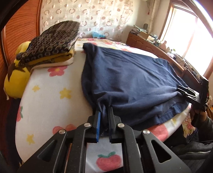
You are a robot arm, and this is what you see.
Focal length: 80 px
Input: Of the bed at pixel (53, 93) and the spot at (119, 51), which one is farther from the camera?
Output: The spot at (119, 51), I'd say.
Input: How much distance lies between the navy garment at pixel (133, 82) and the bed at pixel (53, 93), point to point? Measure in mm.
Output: Roughly 171 mm.
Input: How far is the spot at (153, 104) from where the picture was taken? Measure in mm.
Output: I'd say 142 mm.
